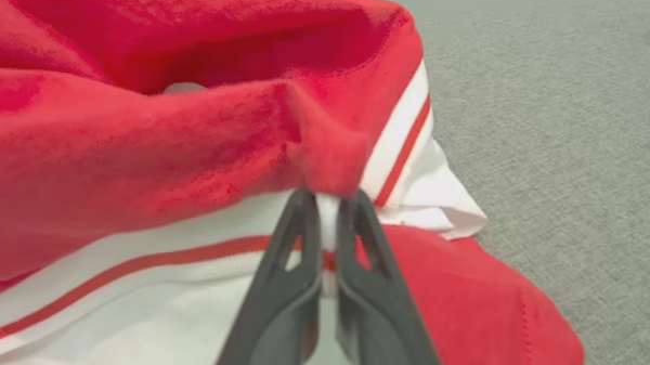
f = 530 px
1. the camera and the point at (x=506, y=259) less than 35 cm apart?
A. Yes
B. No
A. Yes
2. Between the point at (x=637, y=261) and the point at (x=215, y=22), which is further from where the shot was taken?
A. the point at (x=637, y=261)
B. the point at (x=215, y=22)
A. the point at (x=637, y=261)
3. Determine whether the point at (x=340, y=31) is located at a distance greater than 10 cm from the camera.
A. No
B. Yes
B. Yes
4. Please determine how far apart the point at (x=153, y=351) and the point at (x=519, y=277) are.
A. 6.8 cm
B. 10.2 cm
B. 10.2 cm
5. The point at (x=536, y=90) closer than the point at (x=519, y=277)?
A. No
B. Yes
A. No
